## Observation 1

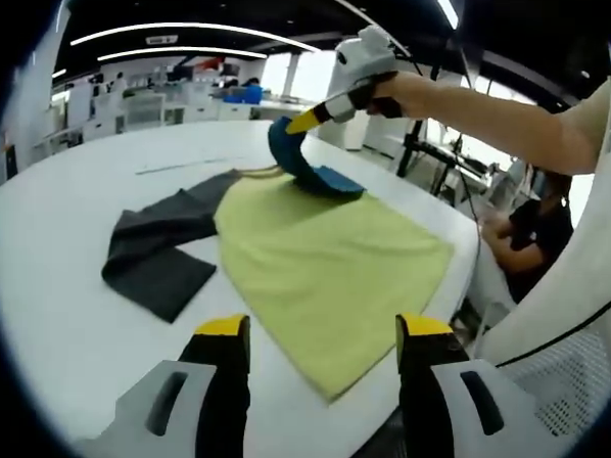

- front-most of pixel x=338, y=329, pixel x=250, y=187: pixel x=338, y=329
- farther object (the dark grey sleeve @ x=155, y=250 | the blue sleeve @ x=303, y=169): blue sleeve
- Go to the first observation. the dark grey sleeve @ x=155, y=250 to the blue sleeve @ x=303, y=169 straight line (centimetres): 26
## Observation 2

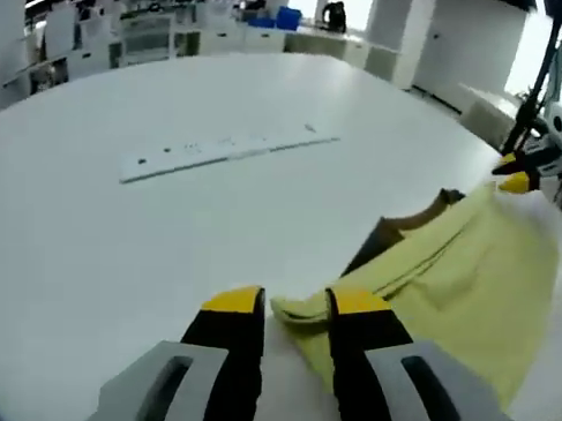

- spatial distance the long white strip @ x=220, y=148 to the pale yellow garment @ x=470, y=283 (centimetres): 31
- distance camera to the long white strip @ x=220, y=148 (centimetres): 28
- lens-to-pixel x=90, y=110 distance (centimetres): 33
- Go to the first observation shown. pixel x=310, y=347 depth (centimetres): 17
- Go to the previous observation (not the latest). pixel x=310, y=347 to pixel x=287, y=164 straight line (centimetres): 27
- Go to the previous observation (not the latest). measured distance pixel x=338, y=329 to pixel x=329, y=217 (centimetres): 20
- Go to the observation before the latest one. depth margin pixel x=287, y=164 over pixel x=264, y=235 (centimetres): 5
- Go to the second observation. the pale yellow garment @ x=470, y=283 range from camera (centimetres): 17
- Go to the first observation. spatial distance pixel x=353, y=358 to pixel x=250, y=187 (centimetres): 33
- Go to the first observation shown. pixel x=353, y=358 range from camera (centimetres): 16
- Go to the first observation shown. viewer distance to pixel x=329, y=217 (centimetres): 36
